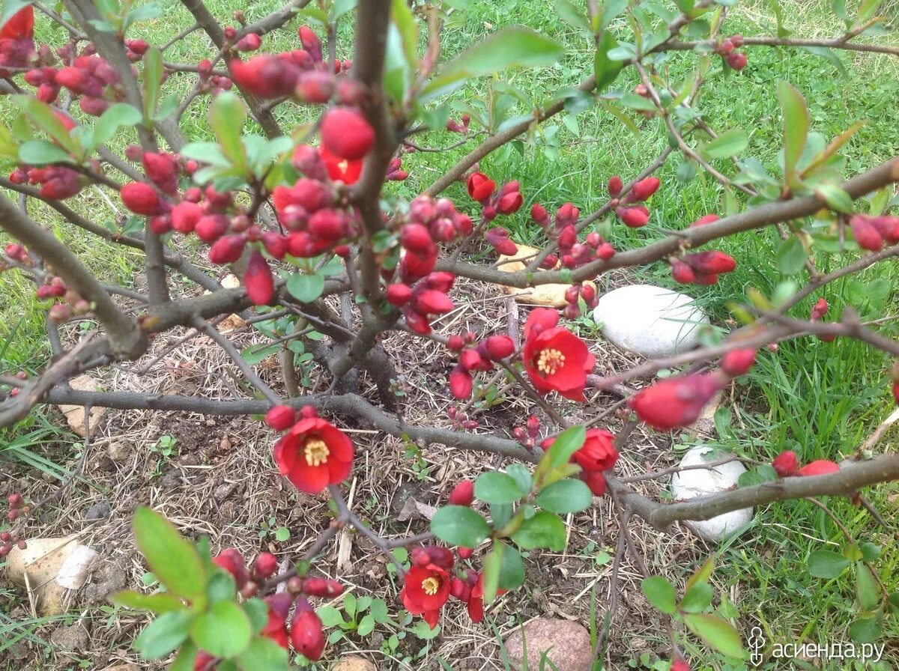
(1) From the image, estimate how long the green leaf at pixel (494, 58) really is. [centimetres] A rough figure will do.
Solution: 5 cm.
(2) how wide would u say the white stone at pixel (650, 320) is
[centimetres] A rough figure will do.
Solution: 7 cm.
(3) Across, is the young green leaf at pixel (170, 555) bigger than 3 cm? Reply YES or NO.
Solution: NO.
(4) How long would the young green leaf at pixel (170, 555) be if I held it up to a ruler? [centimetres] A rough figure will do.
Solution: 4 cm.
